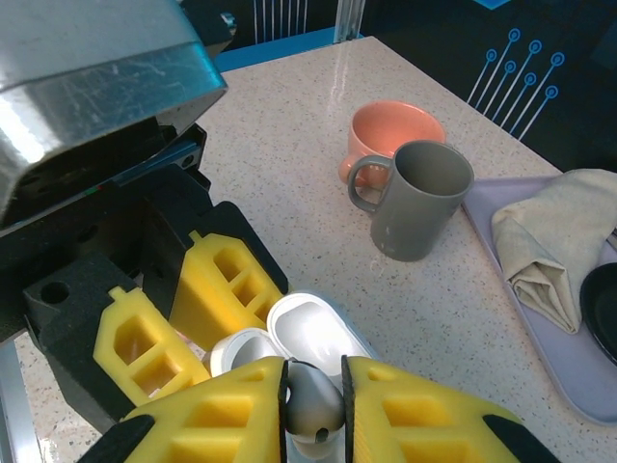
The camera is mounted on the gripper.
<question>Between the surface at 434,247 and the surface at 194,130, how far is it? A rough figure will do. Answer in a sentence.</question>
<answer>The segment joining the surface at 194,130 and the surface at 434,247 has a length of 37 cm.</answer>
<question>What's the distance to the surface at 194,130 from the camera position? A rough figure will do. Answer in a sentence.</question>
<answer>The depth of the surface at 194,130 is 14 cm.</answer>
<question>What's the range from the camera to the surface at 434,247? A rough figure will do. Answer in a sentence.</question>
<answer>The distance from the camera to the surface at 434,247 is 45 cm.</answer>
<question>Which one's nearer, the surface at 283,227 or the surface at 238,356? Answer in a sentence.</question>
<answer>In the depth comparison of the surface at 283,227 and the surface at 238,356, the closer one is the surface at 238,356.</answer>
<question>Does the camera see the surface at 264,239 from a shorter distance than the surface at 209,368?</question>
<answer>nope</answer>
<question>Estimate the distance from the camera to the surface at 592,446. A rough figure will do. Answer in a sentence.</question>
<answer>The surface at 592,446 is at a depth of 33 cm.</answer>
<question>Could you work out the distance between the surface at 264,239 and the surface at 283,227? A rough figure will do. Answer in a sentence.</question>
<answer>A string stretched from the surface at 264,239 to the surface at 283,227 would measure 3 cm.</answer>
